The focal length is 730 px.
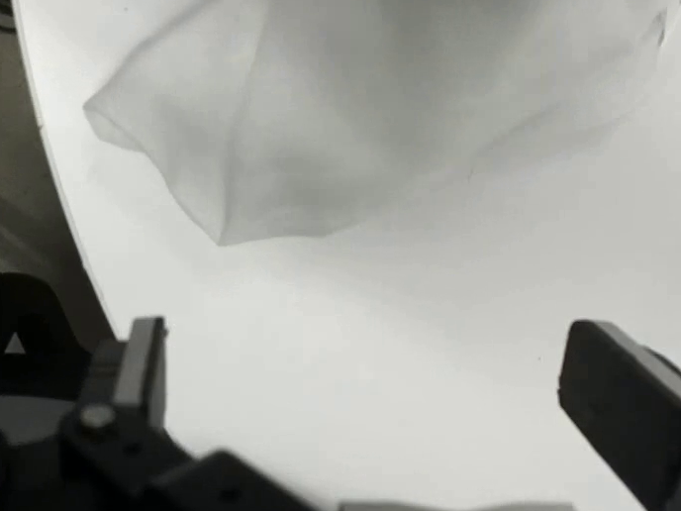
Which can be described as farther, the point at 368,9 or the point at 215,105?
the point at 215,105

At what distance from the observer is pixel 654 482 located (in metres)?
0.140

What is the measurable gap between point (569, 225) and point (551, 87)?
3.40 inches

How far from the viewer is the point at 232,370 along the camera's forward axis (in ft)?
0.978

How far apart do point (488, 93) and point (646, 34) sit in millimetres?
57

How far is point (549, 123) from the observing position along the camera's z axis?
0.864ft

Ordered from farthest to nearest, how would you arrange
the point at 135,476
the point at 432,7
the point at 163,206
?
the point at 163,206
the point at 432,7
the point at 135,476

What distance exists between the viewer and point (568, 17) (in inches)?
7.84

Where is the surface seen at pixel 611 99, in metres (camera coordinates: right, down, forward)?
(0.089, -0.052, 0.261)

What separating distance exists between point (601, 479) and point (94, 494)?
281 mm

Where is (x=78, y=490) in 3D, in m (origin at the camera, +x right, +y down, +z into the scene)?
(-0.040, 0.036, 0.107)

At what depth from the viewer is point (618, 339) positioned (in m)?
0.158

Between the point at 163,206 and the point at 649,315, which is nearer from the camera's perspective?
the point at 163,206

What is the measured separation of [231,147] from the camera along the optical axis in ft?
0.780

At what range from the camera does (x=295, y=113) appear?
0.225 metres

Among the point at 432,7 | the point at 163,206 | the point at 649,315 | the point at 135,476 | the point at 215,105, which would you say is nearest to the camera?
the point at 135,476

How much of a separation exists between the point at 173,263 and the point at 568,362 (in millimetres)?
159

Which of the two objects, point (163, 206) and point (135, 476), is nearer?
point (135, 476)

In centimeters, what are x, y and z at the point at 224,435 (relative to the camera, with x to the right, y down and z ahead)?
(-5.0, 7.8, 30.8)

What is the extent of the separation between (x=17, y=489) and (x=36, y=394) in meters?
0.559

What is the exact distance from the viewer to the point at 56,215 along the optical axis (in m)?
1.059

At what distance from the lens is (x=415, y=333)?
0.302m

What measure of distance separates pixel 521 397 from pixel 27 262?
3.105ft
